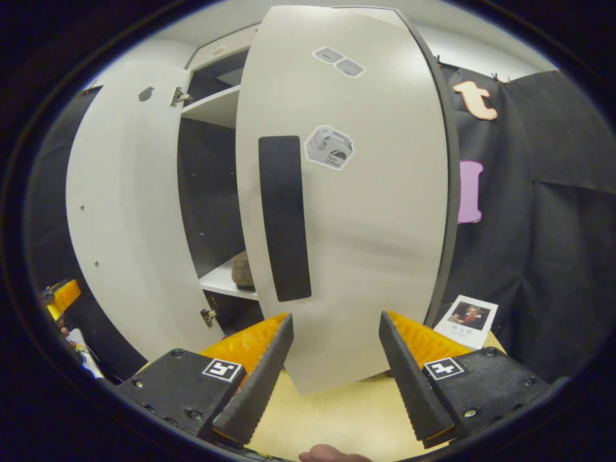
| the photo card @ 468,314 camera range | 46.8 centimeters |
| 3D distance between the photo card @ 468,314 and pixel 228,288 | 72.2 centimeters |
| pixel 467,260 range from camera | 78.1 centimeters |
